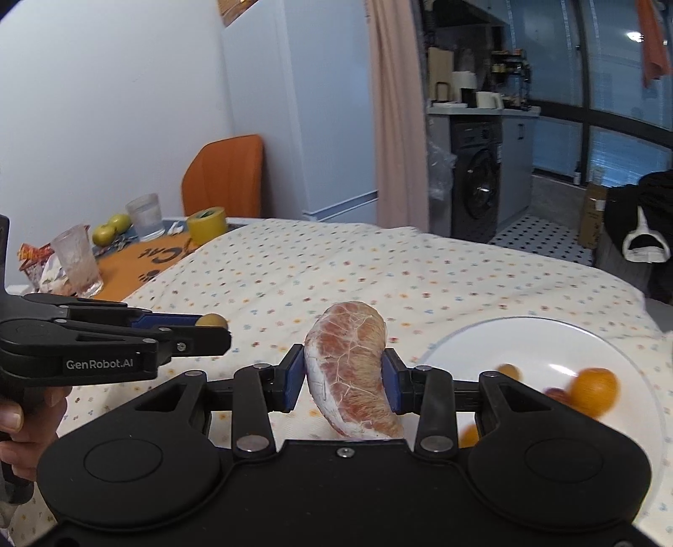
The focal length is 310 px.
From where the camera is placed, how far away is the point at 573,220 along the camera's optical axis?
2002mm

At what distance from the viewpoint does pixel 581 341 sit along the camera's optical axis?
20.7 cm

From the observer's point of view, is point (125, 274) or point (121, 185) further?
point (121, 185)

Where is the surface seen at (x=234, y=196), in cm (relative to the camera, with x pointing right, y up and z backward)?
(-42.3, 31.4, -112.0)

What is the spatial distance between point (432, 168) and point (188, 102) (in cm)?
115.4

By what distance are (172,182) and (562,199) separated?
2.656 m

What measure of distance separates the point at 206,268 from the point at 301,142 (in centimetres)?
65.1

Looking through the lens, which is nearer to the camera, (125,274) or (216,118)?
(125,274)

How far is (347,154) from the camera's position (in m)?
1.079

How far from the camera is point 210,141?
1.226m

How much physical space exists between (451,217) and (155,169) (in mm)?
1480

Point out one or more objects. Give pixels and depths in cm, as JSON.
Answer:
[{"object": "orange fruit", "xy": [596, 389], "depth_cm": 15.9}, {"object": "peeled citrus segment", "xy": [351, 374], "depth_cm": 12.0}]

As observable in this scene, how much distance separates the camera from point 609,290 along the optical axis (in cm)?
30.5

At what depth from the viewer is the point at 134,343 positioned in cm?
11.4

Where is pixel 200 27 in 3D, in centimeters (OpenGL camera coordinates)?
(-65.3, 112.4, -95.0)

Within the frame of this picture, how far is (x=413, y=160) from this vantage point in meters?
1.200

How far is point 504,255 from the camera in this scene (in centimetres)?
40.8

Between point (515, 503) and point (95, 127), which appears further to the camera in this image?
point (95, 127)
